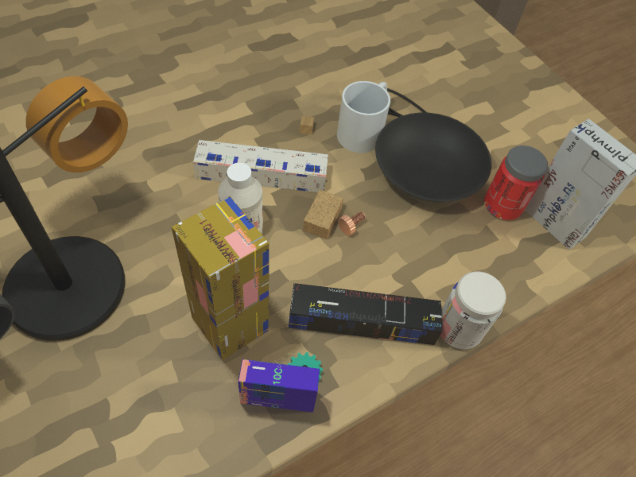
estimated depth of the box seen at <278, 385> ... 65.0 cm.
spatial distance the box seen at <278, 385> to the block seen at <307, 125> ... 44.8 cm.
distance camera to the block seen at <307, 125> ... 94.2 cm.
real distance the jar seen at <515, 182> to the spot at <614, 462> ... 107.6 cm.
straight-line distance the spot at <84, 309> to the spot at <319, 456> ... 91.1 cm.
